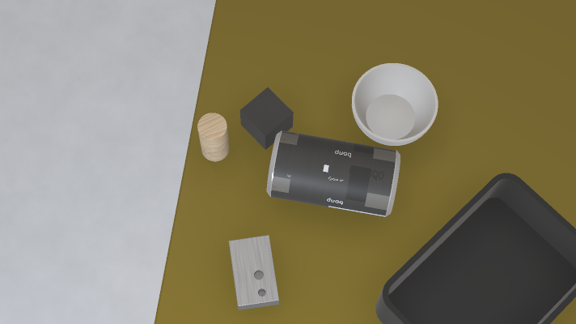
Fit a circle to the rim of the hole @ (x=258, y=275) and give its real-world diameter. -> 0.9 centimetres
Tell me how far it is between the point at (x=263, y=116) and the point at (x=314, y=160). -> 8.0 centimetres
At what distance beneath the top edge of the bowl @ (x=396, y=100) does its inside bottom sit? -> 3.8 centimetres
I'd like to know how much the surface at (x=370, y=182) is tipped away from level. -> 24 degrees
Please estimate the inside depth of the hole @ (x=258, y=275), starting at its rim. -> 0.8 centimetres
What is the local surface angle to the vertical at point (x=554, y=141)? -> 90 degrees
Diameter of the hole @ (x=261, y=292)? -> 0.8 centimetres
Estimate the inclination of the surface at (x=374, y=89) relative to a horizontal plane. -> 59 degrees
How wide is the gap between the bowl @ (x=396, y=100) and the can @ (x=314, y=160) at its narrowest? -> 0.6 centimetres
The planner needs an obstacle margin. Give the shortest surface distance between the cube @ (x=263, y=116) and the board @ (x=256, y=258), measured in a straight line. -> 9.5 centimetres
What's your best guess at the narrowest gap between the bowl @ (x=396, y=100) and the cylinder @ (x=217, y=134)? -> 12.6 centimetres
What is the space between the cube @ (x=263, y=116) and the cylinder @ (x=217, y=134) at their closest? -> 2.3 centimetres
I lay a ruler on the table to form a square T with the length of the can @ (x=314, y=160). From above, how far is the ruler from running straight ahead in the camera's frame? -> 10 degrees
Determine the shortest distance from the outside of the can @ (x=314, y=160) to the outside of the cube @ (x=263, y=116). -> 0.6 centimetres
